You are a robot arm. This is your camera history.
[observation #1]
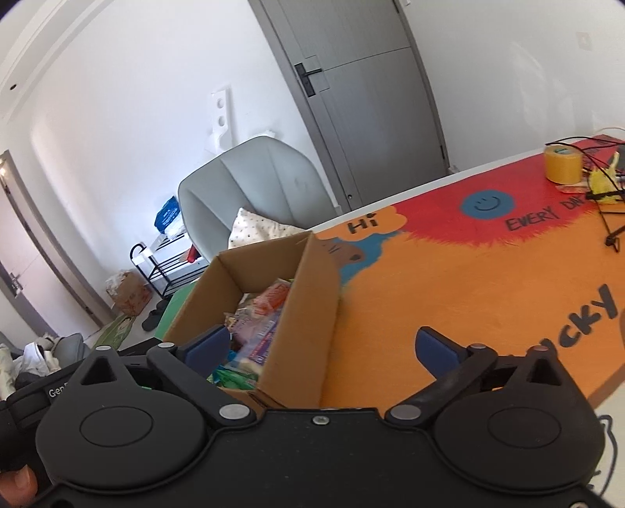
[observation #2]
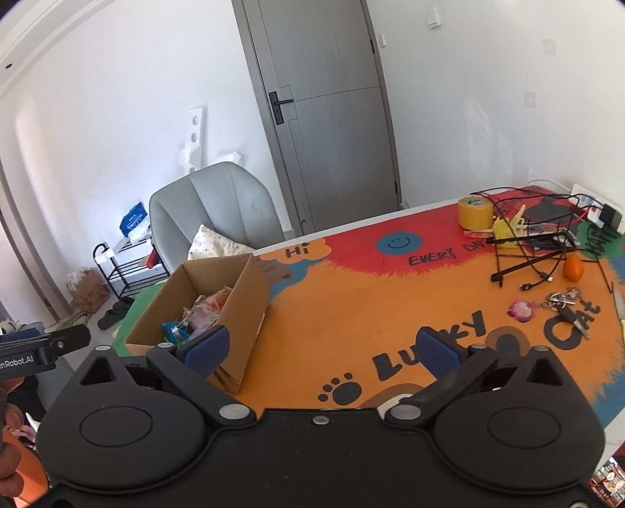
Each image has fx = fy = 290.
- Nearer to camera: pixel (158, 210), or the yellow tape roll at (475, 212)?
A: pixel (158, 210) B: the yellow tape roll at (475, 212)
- B
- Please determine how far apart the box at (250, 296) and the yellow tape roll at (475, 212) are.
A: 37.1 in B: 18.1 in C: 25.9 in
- B
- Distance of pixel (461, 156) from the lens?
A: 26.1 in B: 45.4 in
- B
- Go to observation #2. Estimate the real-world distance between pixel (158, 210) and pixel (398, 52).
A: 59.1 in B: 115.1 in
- A
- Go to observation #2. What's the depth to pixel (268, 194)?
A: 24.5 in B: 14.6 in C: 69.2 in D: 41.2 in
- D
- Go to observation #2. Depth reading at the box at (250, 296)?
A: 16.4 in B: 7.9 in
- A
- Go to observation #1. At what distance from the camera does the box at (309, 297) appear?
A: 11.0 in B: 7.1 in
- A
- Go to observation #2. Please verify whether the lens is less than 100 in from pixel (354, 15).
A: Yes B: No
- A
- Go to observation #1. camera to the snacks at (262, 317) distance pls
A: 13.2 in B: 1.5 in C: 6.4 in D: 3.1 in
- A
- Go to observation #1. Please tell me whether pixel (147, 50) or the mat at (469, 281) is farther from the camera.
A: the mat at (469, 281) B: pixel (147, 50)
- B
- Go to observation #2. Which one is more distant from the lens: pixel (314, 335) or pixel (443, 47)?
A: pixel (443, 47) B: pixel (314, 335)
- A
